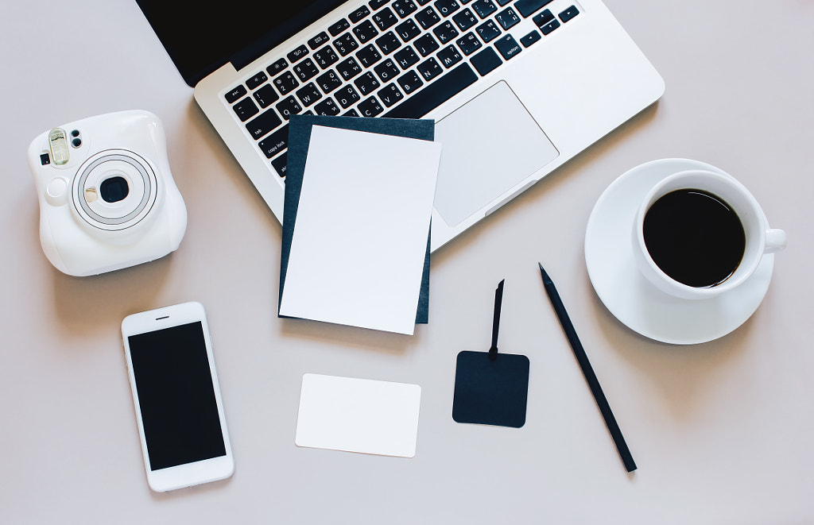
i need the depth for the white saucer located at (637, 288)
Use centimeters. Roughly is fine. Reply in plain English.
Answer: It's roughly 60 centimeters from the lens.
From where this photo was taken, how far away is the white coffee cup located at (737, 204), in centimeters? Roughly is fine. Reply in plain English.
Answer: It's roughly 56 centimeters from the lens.
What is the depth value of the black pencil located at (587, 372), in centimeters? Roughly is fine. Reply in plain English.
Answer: About 60 centimeters from the camera.
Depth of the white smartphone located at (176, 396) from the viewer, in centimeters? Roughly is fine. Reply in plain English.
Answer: The camera is 60 centimeters from the white smartphone located at (176, 396).
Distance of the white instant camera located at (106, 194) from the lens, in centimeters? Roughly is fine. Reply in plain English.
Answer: 58 centimeters.
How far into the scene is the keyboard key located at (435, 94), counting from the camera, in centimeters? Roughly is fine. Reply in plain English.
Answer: Somewhere near 62 centimeters.
